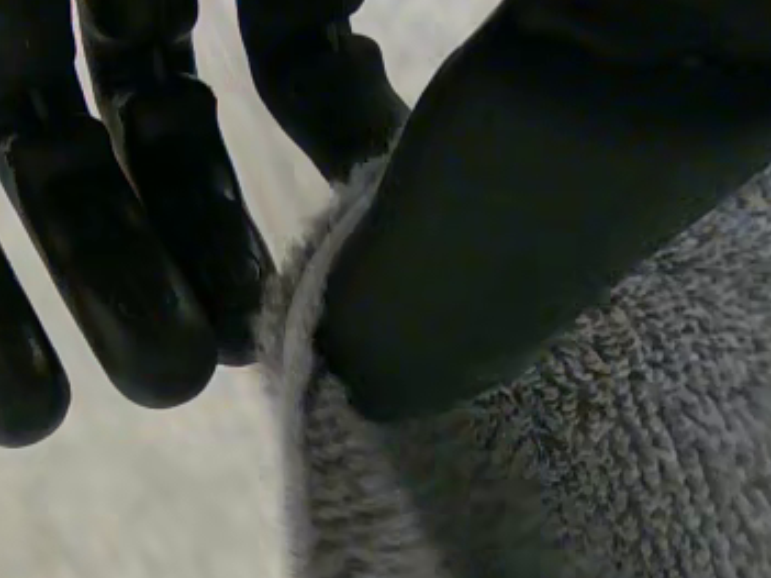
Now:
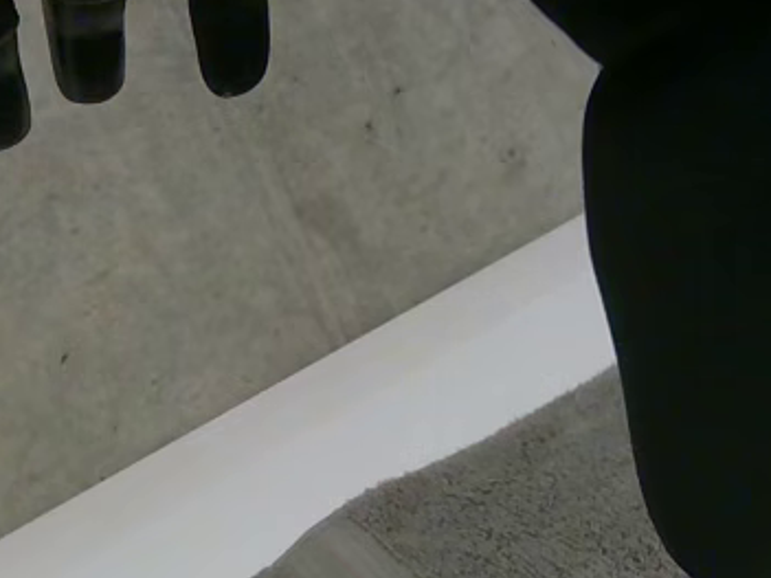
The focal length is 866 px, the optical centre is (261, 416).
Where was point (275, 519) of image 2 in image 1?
out of view
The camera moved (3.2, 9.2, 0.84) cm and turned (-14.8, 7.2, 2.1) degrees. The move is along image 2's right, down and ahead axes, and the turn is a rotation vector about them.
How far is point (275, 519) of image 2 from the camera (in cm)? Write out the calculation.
In image 1: out of view, so can't triangulate
Depth by eye: about 43.2 cm
